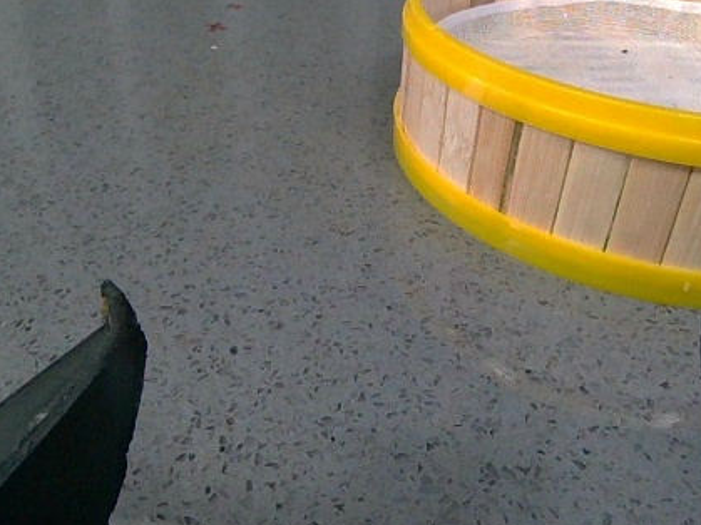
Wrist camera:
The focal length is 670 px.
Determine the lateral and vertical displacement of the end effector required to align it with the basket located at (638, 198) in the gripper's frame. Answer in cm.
8cm to the right / 4cm down
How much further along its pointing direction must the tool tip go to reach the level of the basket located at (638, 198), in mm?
about 102mm
